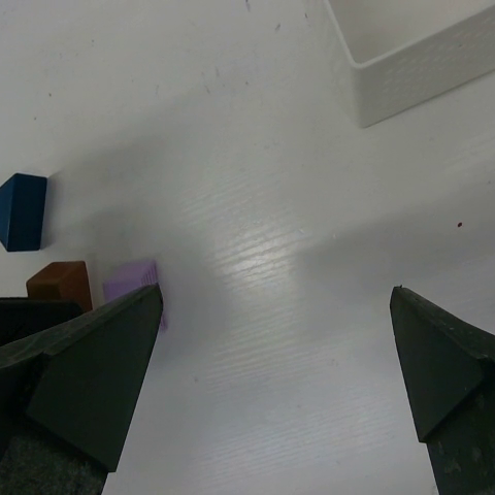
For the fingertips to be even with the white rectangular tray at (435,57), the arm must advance 10.2cm.
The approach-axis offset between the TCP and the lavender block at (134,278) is 7.4cm.
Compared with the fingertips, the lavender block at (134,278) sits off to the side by 9.9cm to the left.
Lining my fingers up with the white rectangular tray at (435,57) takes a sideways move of 7.1cm to the right.
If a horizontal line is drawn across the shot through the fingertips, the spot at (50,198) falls above it.
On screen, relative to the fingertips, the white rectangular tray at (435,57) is higher.
